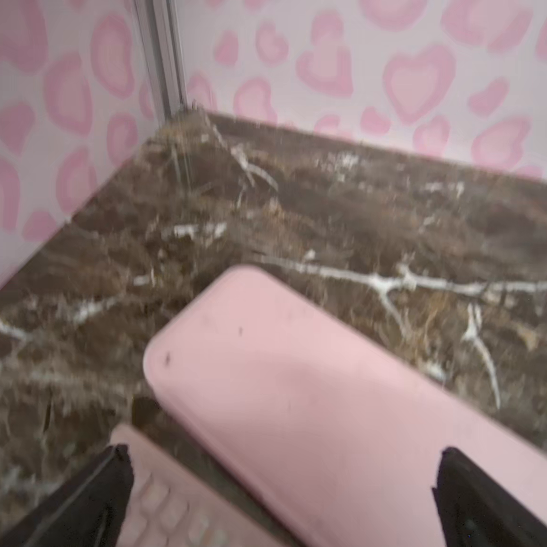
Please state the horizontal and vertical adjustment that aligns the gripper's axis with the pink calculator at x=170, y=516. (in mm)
left: 46 mm, down: 53 mm
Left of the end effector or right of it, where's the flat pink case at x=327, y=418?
right
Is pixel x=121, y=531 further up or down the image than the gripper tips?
down
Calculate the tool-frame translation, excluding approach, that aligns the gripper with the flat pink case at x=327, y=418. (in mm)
right: 22 mm, down: 32 mm
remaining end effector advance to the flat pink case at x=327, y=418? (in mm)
around 44 mm
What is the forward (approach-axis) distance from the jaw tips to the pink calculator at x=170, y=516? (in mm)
around 15 mm
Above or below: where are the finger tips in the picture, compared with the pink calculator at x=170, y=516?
above
